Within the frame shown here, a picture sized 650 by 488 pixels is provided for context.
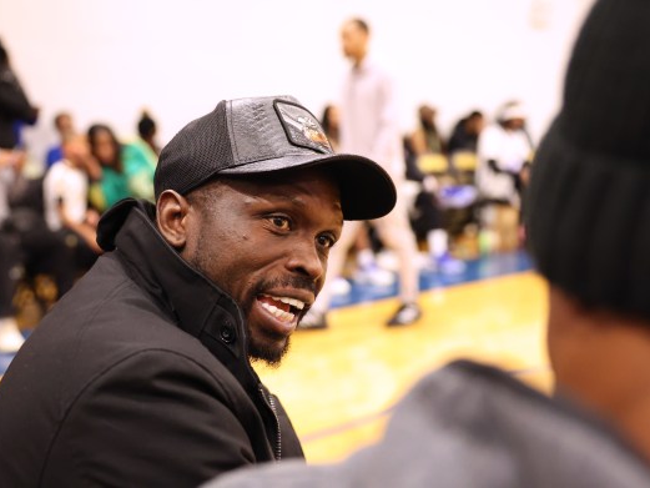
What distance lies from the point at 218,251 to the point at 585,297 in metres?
1.32

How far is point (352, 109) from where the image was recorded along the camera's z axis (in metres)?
5.98

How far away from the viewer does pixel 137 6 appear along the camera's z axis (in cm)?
835

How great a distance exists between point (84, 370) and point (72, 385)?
26 mm

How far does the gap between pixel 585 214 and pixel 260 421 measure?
0.95m

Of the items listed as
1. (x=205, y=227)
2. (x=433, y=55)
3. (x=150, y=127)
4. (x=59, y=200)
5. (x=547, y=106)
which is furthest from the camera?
(x=547, y=106)

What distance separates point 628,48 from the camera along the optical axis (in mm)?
552

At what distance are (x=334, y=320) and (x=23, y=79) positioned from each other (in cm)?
354

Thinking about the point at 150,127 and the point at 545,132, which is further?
the point at 150,127

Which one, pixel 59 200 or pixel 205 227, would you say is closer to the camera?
pixel 205 227

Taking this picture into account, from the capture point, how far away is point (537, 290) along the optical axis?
753cm

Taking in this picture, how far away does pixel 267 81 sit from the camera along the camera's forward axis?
974 cm

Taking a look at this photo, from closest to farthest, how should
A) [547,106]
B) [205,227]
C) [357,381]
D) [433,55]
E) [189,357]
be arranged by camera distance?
[189,357] < [205,227] < [357,381] < [433,55] < [547,106]

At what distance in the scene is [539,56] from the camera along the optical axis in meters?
13.5

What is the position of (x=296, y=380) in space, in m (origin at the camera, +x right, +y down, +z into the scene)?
(-0.15, 0.71, 4.67)

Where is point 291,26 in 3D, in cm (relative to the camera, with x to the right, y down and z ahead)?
(-36, -234, 964)

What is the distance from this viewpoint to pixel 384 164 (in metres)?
5.80

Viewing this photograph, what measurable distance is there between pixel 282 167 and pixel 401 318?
14.3 feet

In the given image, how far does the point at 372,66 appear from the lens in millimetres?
5976

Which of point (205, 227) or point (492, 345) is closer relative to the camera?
point (205, 227)

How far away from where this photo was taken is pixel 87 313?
1.43m

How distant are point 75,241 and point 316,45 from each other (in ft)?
15.4

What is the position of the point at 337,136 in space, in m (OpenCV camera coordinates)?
(0.12, -1.03, 8.59)
